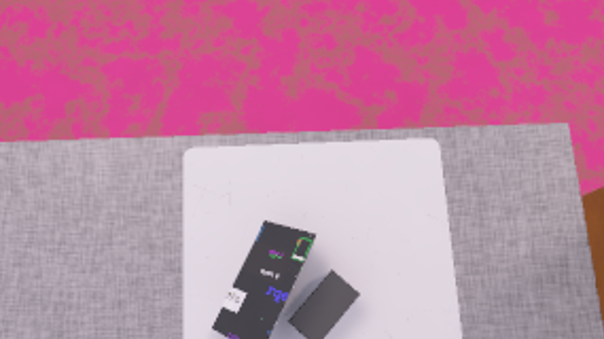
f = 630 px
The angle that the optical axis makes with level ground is 75°.
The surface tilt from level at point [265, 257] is 49°.
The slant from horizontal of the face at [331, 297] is 0°.
